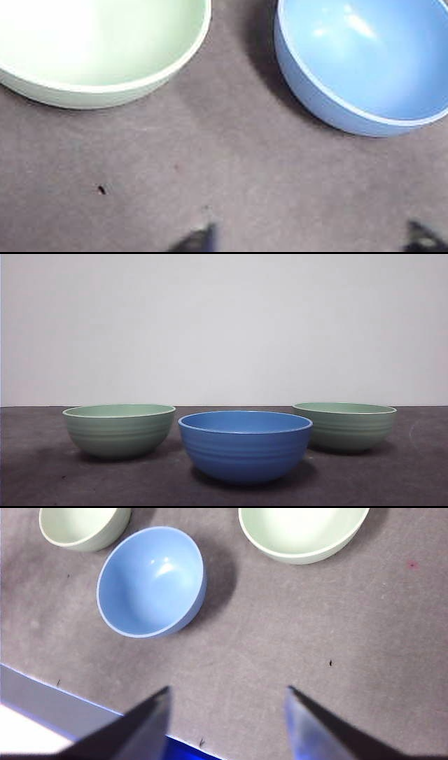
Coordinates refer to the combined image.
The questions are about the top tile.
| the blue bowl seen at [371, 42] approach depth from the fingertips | 33.4 centimeters |
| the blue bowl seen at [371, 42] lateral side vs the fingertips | right |
